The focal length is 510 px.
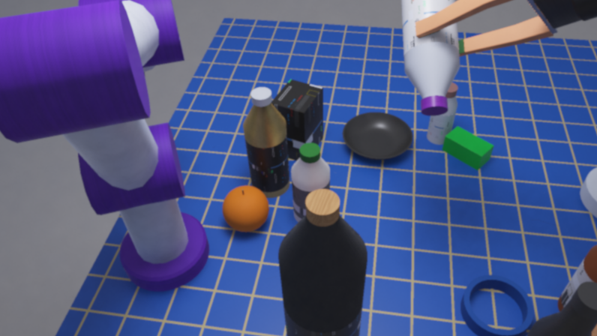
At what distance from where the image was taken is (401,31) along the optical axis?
122.4cm

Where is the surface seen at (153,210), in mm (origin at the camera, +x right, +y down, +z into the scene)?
(-187, 55, 659)

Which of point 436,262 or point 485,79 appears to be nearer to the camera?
point 436,262

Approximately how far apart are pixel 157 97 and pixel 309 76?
5.261ft

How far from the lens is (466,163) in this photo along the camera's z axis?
0.901 m

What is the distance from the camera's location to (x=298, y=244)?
1.531 feet

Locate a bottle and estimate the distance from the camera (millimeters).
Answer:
[308,177], 742 millimeters

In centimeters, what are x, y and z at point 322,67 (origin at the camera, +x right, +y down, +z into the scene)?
(5.2, -22.4, 112.9)

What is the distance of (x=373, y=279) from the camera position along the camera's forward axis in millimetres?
743

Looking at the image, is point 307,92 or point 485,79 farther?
point 485,79

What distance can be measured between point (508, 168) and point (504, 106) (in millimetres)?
179

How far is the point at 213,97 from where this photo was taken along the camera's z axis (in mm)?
1065

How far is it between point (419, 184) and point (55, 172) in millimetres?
1809

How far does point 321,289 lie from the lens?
467 mm

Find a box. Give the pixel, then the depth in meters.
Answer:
(301, 115), 0.838 meters

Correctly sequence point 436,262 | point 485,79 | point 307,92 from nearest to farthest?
point 436,262, point 307,92, point 485,79

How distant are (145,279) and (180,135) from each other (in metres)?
0.343

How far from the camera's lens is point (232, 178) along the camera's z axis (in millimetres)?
898

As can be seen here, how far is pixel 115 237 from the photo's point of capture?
815 millimetres
